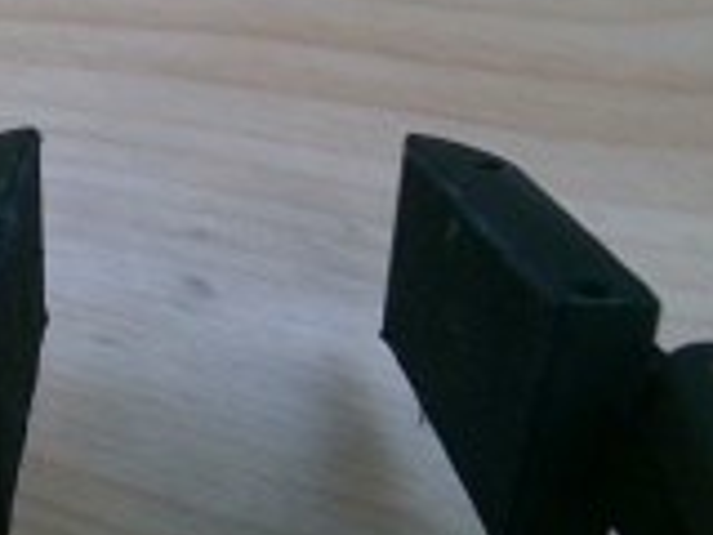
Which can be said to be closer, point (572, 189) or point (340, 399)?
point (340, 399)

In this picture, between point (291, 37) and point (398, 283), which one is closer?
point (398, 283)

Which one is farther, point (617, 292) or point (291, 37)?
point (291, 37)

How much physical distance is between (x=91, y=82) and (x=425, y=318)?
0.070 m

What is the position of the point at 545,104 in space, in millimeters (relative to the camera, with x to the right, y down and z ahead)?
(27, -25, 152)

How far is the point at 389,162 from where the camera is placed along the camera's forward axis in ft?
0.469

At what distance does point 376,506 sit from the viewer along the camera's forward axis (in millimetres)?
121

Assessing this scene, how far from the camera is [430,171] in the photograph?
0.096m

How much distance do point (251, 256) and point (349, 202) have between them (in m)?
0.016

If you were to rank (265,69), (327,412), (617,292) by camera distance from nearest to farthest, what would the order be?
(617,292) < (327,412) < (265,69)

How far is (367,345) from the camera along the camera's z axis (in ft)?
0.427

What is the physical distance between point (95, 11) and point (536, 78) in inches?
2.70

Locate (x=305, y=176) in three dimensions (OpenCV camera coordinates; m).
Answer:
(-0.008, -0.013, 0.140)

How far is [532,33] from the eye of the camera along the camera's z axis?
0.517 feet

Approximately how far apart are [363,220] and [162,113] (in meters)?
0.033

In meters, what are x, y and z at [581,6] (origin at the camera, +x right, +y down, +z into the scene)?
(0.035, -0.042, 0.162)

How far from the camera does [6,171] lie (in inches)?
3.47

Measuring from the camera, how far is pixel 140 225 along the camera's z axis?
0.132 metres

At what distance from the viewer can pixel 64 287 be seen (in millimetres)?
126

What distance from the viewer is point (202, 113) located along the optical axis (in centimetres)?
14.1

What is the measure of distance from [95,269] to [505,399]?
65mm

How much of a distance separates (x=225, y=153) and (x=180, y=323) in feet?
0.088

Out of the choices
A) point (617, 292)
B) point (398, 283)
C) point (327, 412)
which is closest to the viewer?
point (617, 292)
